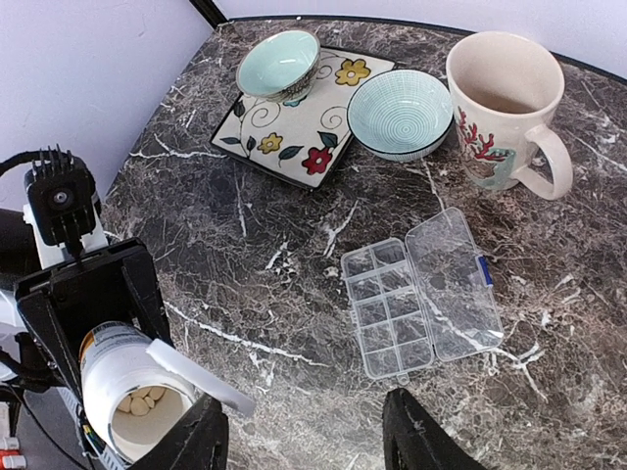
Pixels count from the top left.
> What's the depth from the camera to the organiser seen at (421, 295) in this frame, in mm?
~304 millimetres.
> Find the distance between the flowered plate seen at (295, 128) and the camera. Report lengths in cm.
~42.0 centimetres.
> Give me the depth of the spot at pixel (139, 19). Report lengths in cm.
~52.5 centimetres.
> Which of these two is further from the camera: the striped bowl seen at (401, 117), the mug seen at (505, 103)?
The striped bowl.
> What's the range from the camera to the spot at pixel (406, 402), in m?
~0.081 metres.
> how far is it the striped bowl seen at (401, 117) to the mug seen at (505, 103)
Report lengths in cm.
~12.6 centimetres.
